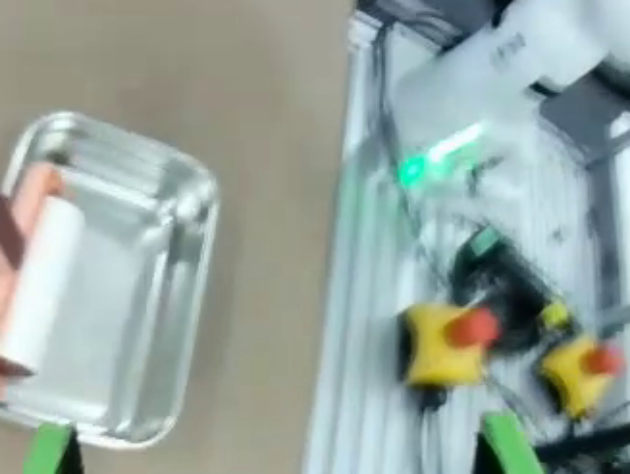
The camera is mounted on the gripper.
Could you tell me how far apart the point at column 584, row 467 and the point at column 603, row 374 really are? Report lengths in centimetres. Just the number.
12.1
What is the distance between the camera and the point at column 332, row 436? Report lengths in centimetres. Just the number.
66.0
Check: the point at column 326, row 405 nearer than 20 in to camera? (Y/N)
N
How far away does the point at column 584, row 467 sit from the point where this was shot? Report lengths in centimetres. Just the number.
81.3
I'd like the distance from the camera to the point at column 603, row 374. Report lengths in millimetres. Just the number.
809
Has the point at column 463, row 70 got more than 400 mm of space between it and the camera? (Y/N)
Y
